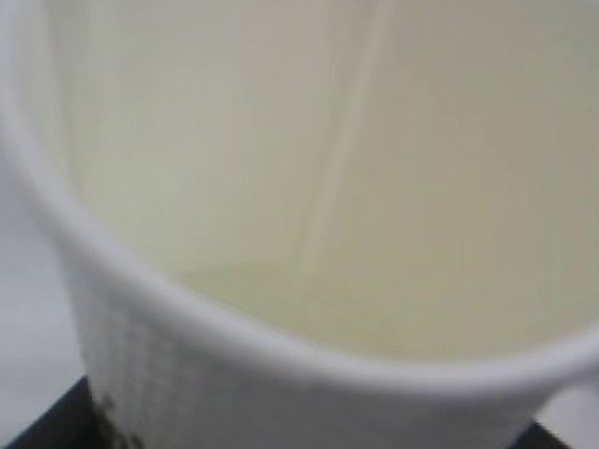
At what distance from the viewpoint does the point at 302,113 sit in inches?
4.77

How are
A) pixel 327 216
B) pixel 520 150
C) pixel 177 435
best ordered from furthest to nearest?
pixel 327 216 → pixel 520 150 → pixel 177 435

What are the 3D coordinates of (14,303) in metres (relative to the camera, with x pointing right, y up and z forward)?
(-0.107, -0.030, 0.252)

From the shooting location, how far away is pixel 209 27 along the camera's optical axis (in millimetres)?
105

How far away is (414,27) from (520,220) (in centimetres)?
3.4

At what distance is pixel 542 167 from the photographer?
0.10 metres

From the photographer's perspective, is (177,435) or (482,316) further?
(482,316)

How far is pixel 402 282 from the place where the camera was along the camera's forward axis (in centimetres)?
12.9

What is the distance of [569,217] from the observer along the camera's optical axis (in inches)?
3.69

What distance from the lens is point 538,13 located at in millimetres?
94

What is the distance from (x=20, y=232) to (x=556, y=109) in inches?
9.45

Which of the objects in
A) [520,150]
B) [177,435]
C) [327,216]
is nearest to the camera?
[177,435]

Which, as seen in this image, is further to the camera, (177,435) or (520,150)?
(520,150)

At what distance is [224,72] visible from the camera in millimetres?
112

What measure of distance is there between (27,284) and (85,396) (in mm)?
174

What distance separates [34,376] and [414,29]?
0.600 feet

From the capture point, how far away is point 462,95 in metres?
0.11

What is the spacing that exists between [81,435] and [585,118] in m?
0.08

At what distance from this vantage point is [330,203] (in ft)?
0.43

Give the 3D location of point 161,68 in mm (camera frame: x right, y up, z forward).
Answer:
(-21, 24, 104)

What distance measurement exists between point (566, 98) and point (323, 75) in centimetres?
4.0

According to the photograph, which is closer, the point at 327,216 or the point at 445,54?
the point at 445,54

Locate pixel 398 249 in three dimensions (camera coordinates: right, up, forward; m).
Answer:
(0.018, -0.005, 0.127)
